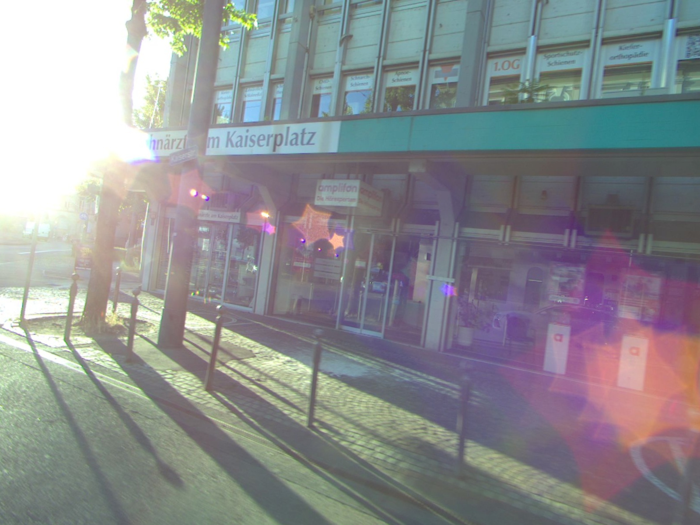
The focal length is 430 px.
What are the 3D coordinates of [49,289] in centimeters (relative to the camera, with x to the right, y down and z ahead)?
(-792, 71, 1179)

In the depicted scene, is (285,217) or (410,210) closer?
(410,210)

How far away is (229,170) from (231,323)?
3.24 meters

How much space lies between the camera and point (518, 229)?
8.35 meters

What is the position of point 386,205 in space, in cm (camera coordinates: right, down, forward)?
(79, -120, 941)

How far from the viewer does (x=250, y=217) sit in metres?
11.8

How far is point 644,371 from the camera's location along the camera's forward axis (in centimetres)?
720

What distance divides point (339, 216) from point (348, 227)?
0.56 meters

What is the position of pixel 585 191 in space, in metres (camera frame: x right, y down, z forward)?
(4.49, -1.29, 8.04)

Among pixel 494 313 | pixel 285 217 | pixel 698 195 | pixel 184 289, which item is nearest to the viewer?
pixel 184 289

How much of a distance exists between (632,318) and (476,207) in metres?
3.55

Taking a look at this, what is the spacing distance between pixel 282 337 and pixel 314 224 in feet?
10.2

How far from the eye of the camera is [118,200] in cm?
758

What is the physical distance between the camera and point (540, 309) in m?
11.0

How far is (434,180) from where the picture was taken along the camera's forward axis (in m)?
7.55

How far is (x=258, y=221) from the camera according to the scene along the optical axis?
38.2 ft

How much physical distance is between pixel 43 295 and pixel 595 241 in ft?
39.7

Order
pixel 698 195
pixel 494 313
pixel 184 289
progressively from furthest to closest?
pixel 494 313
pixel 698 195
pixel 184 289

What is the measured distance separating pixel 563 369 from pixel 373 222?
476cm

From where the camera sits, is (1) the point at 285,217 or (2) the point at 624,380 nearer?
(2) the point at 624,380

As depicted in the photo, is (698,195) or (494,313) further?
(494,313)

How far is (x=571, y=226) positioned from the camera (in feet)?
25.2

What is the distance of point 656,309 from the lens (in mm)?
7228
